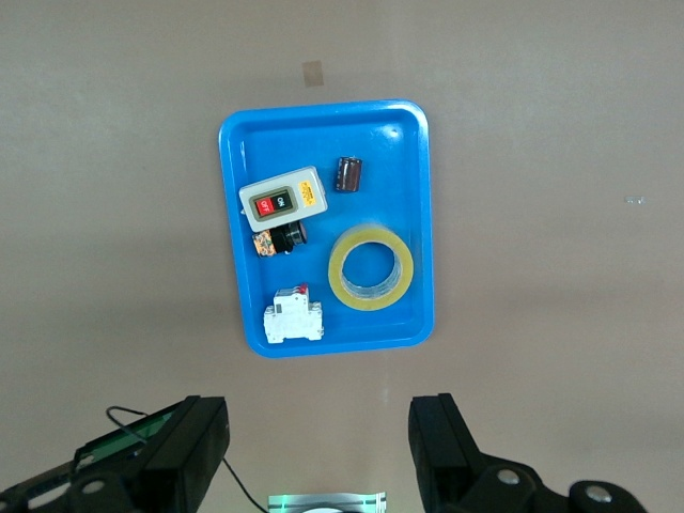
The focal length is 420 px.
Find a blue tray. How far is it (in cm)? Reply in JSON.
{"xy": [267, 143], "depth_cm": 54.4}
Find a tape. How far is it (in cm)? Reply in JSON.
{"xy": [383, 294], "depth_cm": 55.8}
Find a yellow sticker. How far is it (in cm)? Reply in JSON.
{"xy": [305, 186], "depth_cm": 50.8}
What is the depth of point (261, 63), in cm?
52.1
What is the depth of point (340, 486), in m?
0.675
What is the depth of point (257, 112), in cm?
50.9
